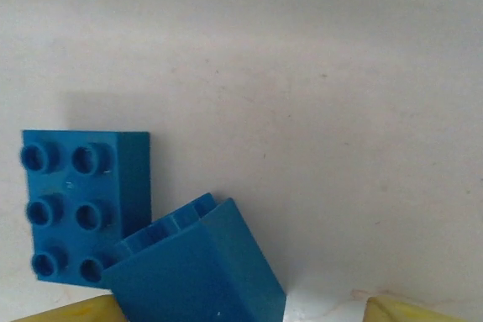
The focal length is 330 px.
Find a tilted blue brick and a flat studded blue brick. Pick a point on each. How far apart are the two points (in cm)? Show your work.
Tilted blue brick: at (196, 303), depth ≈ 8.0 cm
Flat studded blue brick: at (83, 203), depth ≈ 9.2 cm
Offset across the image ≈ 4.1 cm
Depth offset = 9.2 − 8.0 = 1.2 cm
Total distance = √(offset across the image² + depth offset²) = √(4.1² + 1.2²) = 4.3 cm
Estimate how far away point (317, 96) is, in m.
0.095
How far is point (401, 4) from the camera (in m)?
0.086
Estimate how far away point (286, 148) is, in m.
0.099
